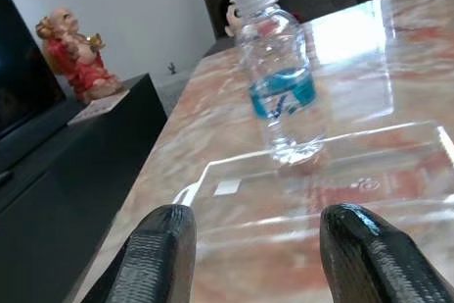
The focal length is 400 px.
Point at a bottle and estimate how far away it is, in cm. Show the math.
Location: (270, 37)
Endpoints: (250, 78), (308, 63)
Size in pixels = √((308 − 250)² + (78 − 63)²) = 60 px
Physical size ≈ 4.5 cm
Depth = focal length × physical size ÷ size in pixels = 400 × 4.5 ÷ 60 = 30.0 cm
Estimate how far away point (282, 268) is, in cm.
22.7
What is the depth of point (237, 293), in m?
0.221
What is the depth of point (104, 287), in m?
0.063
